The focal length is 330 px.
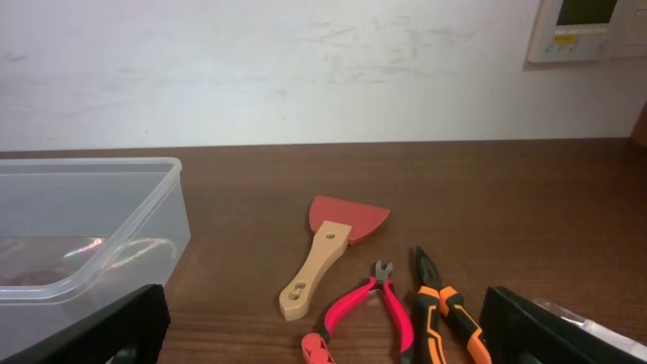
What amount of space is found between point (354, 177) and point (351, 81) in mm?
179

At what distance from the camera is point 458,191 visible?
1.519ft

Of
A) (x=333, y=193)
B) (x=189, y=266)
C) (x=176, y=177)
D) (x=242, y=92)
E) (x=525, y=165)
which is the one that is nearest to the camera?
(x=176, y=177)

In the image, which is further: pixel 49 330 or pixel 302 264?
pixel 302 264

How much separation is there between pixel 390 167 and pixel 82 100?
22.61 inches

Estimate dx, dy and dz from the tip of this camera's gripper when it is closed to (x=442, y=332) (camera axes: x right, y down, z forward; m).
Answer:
(0.102, 0.091, 0.177)

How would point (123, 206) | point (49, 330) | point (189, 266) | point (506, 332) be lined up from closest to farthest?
point (506, 332) < point (49, 330) < point (189, 266) < point (123, 206)

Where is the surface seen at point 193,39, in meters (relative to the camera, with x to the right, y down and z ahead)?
(-0.213, -0.236, 0.546)

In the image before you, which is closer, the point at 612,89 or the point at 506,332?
the point at 506,332

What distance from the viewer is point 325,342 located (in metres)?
0.25

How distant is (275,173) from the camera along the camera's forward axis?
1.745 ft

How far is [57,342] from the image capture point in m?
0.06

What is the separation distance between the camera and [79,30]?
0.54m

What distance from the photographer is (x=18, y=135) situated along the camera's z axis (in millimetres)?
636

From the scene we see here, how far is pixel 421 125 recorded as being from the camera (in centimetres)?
60.7

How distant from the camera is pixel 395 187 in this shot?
480 millimetres

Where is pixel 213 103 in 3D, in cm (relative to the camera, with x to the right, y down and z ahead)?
(-19.6, -14.2, 60.1)

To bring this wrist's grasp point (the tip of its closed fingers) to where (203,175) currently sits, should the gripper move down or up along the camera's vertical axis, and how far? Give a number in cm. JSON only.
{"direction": "up", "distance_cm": 4.3}

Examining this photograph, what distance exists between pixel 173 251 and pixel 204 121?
337 millimetres

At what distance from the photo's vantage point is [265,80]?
576 millimetres

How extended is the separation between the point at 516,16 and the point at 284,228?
47.9 cm

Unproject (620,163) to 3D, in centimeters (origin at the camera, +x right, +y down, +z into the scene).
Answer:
(47.8, -2.8, 51.8)

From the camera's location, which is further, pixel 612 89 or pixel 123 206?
pixel 612 89

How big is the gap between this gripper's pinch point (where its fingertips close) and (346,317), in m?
0.21

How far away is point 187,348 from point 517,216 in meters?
0.39

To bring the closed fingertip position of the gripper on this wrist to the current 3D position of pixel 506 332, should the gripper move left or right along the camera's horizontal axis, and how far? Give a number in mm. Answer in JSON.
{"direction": "right", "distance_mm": 47}

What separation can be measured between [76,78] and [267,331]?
1.918 ft
